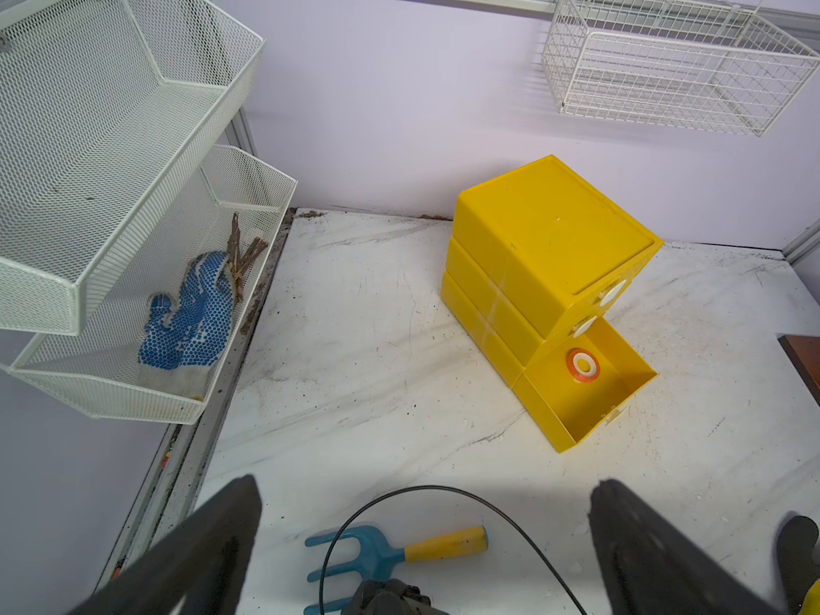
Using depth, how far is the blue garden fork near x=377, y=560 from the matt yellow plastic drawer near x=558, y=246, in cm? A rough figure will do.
Approximately 41cm.
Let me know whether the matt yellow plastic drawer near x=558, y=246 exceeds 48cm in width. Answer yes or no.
No.
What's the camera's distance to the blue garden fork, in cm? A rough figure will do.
Approximately 41cm.
